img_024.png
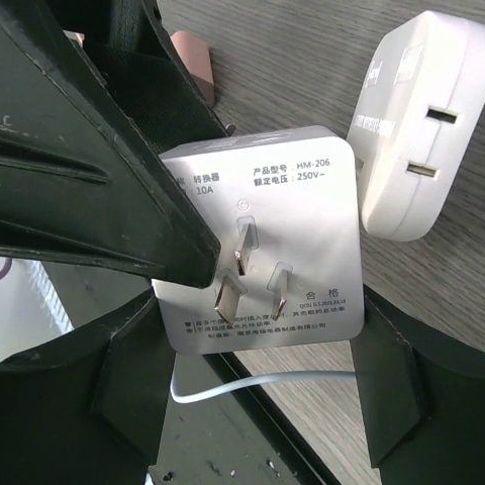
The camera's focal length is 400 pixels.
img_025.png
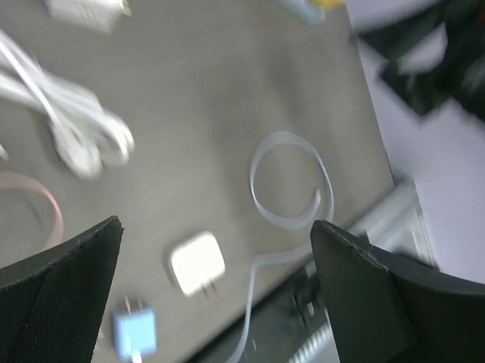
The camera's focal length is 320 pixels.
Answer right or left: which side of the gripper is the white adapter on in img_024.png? right
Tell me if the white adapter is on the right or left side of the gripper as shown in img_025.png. left
